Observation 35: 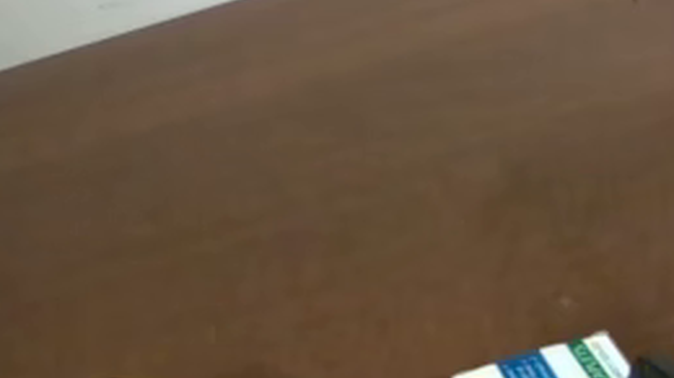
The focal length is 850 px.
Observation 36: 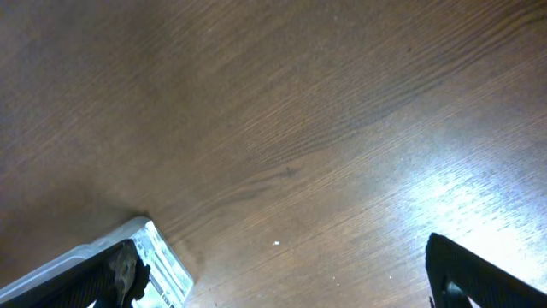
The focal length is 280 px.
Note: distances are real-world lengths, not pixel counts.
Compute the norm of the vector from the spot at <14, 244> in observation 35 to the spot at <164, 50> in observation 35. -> roughly 7.9 inches
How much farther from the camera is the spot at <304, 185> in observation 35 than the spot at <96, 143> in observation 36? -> 4.0 inches
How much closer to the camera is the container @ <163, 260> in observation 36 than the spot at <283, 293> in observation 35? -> 2.2 inches
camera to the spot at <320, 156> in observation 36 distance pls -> roughly 11.5 inches
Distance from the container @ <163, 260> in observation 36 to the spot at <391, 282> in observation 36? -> roughly 10.1 inches
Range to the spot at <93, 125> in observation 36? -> roughly 12.2 inches
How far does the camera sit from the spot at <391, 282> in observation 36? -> roughly 12.3 inches
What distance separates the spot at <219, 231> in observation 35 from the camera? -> roughly 15.7 inches
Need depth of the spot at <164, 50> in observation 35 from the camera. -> roughly 22.4 inches
